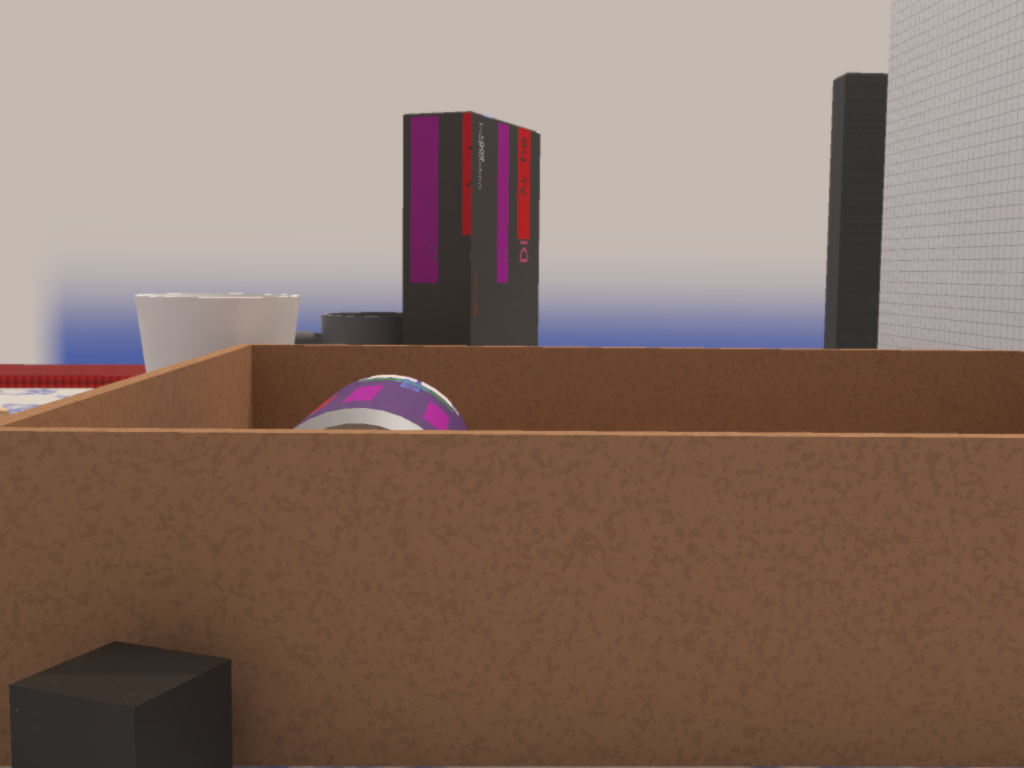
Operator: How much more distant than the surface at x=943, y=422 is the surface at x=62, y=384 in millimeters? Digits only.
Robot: 2125
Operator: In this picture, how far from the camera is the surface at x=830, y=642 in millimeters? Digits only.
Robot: 268
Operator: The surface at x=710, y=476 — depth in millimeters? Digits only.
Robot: 264
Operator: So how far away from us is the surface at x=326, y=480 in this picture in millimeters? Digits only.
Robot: 262
